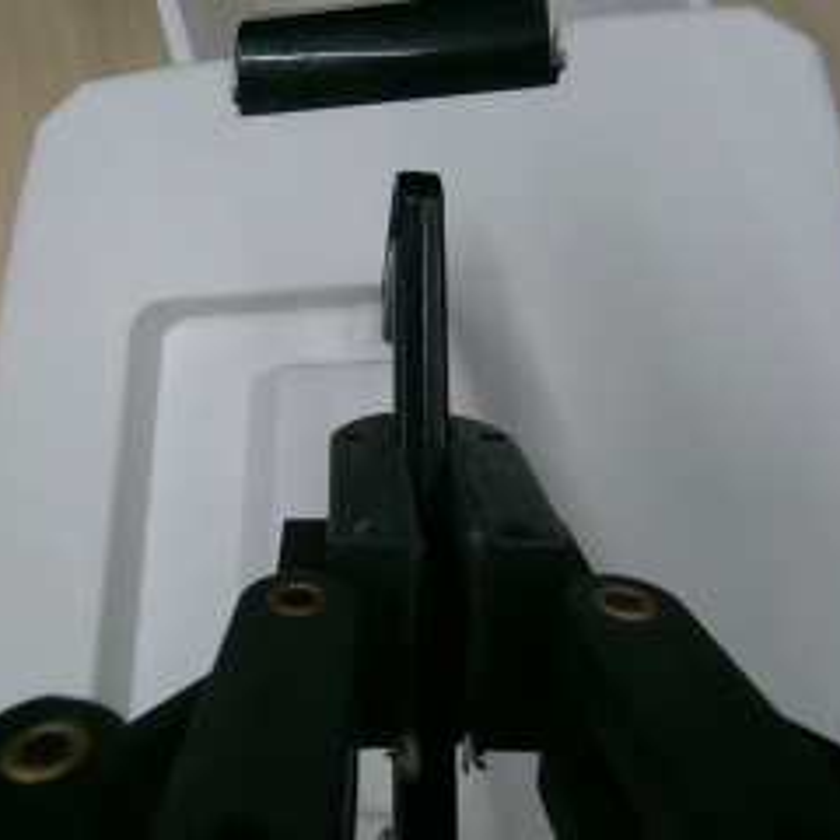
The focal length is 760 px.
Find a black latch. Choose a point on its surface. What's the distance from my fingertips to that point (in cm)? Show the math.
Where the fingertips would meet: pixel (398, 464), depth ≈ 11.2 cm
Black latch: pixel (407, 50), depth ≈ 15.1 cm
Ahead = object depth - fingertip depth = 15.1 - 11.2 = 3.9 cm
Right of the fingertips ≈ 0.5 cm
Down from the fingertips ≈ -8.0 cm
Distance = √(ahead² + right² + down²) = √(3.9² + 0.5² + (-8.0)²) = 8.9 cm
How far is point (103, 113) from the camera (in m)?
0.17
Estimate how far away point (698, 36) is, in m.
0.14
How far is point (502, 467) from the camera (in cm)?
8.8
